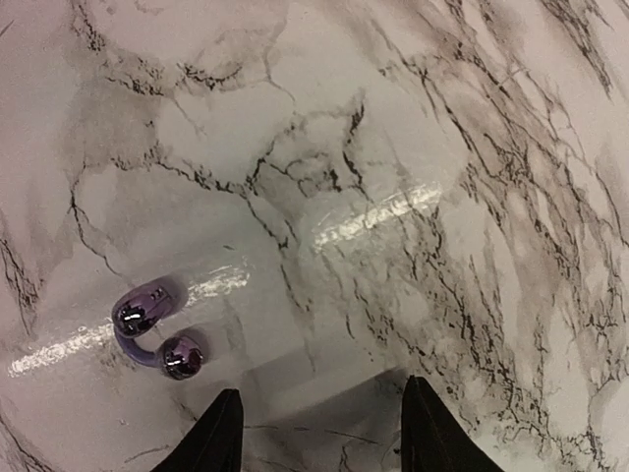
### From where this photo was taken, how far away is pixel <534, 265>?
10 centimetres

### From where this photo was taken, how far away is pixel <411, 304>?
10 centimetres

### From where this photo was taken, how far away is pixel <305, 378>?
10 centimetres

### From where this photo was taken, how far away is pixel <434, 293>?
10 centimetres

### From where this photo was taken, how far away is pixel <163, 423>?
9 centimetres

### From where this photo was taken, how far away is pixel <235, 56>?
10 centimetres

